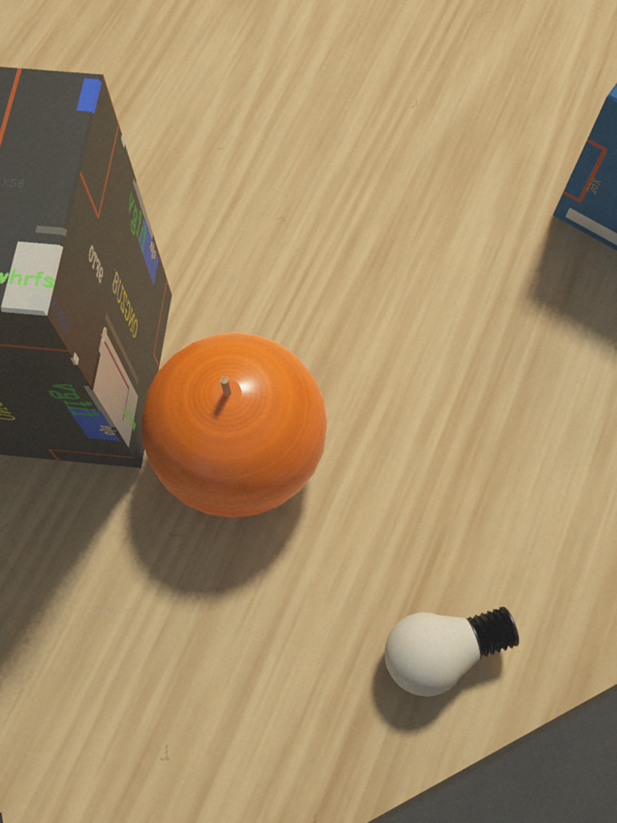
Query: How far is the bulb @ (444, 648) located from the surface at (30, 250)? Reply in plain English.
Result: The segment joining the bulb @ (444, 648) and the surface at (30, 250) has a length of 6.7 inches.
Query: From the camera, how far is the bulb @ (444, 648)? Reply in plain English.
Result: The estimated depth of the bulb @ (444, 648) from the camera is 10.6 inches.
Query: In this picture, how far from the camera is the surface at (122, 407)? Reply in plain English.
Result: The photo places the surface at (122, 407) at a depth of 11.1 inches.
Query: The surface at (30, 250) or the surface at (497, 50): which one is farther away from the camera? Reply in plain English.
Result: Between the surface at (30, 250) and the surface at (497, 50), the greater distance from the camera belongs to the surface at (497, 50).
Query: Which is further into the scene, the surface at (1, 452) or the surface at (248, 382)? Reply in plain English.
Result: Between the surface at (248, 382) and the surface at (1, 452), the one that lies farther from the camera is the surface at (1, 452).
